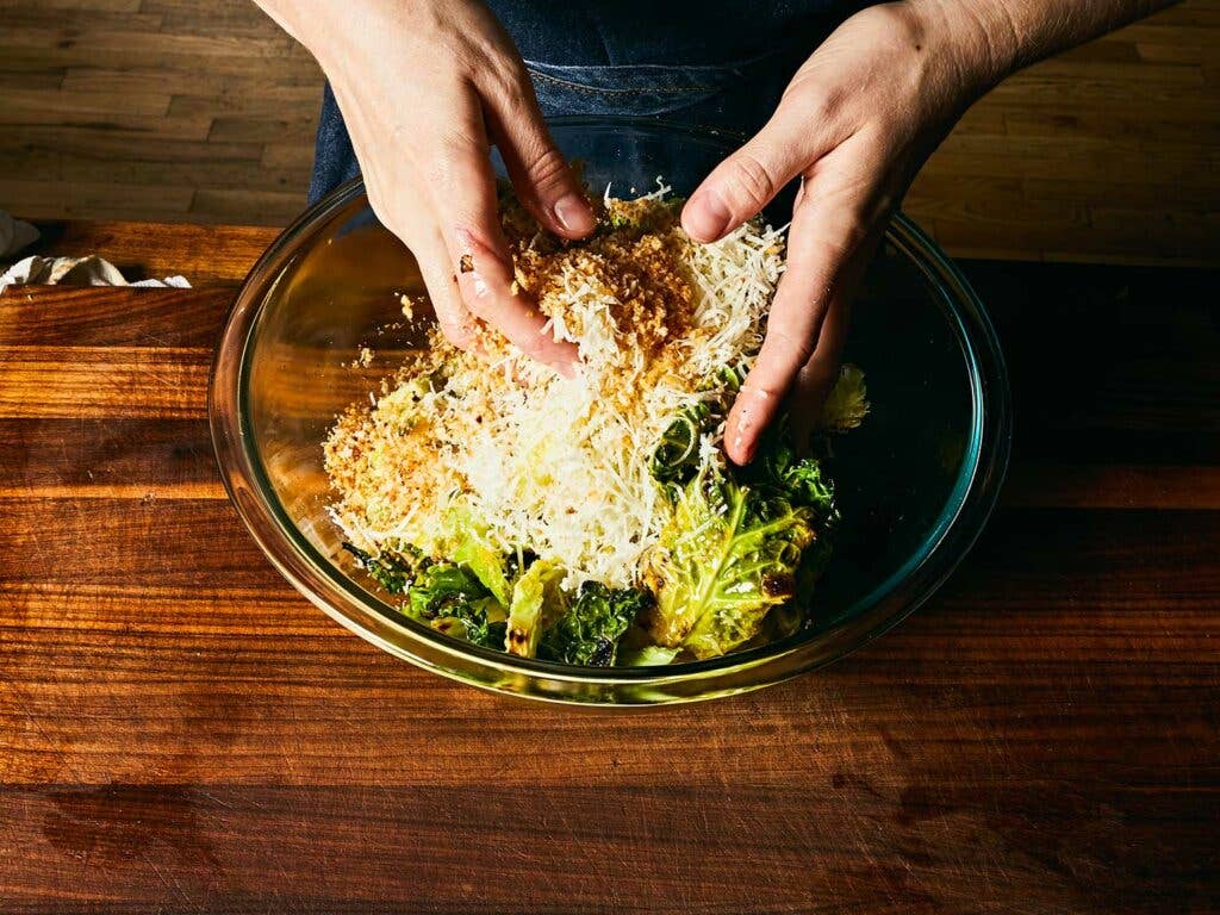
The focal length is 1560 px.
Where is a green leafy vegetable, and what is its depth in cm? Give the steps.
Pixel: (723, 565)
Edge pixels: (674, 646), (763, 497)
Size in pixels = √((763 - 674)² + (646 - 497)²) = 174 px
True size ≈ 6.2 cm
Depth = focal length × true size / size in pixels = 1560 × 6.2 / 174 = 55.6 cm
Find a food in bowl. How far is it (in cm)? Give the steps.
Pixel: (598, 458)
Edge pixels: (360, 564), (851, 366)
Size in pixels = √((851 - 360)² + (564 - 366)²) = 529 px
True size ≈ 19.1 cm
Depth = focal length × true size / size in pixels = 1560 × 19.1 / 529 = 56.3 cm
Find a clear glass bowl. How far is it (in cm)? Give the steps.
Pixel: (873, 466)
Edge pixels: (215, 393), (1002, 460)
Size in pixels = √((1002 - 215)² + (460 - 393)²) = 790 px
True size ≈ 30.1 cm
Depth = focal length × true size / size in pixels = 1560 × 30.1 / 790 = 59.4 cm
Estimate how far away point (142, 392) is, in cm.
64.3
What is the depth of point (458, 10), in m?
0.534
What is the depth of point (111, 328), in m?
0.659
